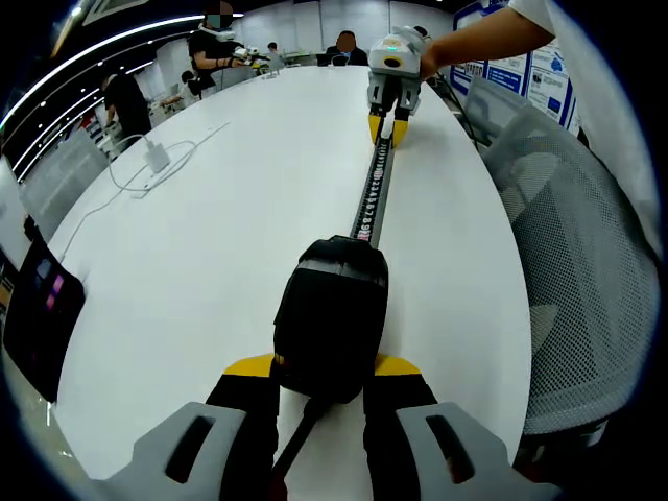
What's the depth to point [286, 390] in mm? Reply in plain English.
Measured from the camera, point [286, 390] is 132 mm away.
Out of point [419, 365] and point [439, 117], which is closer in? Reply in plain English.
Point [419, 365] and point [439, 117] differ in depth, and the closer of them is point [419, 365].
Estimate depth: point [491, 325]. [mm] Reply in plain English.
Along the camera's viewing axis, point [491, 325] is 152 mm out.
Depth order question: does point [343, 247] come after point [177, 291] going away from the camera? Reply YES or NO.
NO
What's the distance from my viewpoint to point [278, 228] in mm? Reply in plain English.
The camera sees point [278, 228] at a depth of 225 mm.
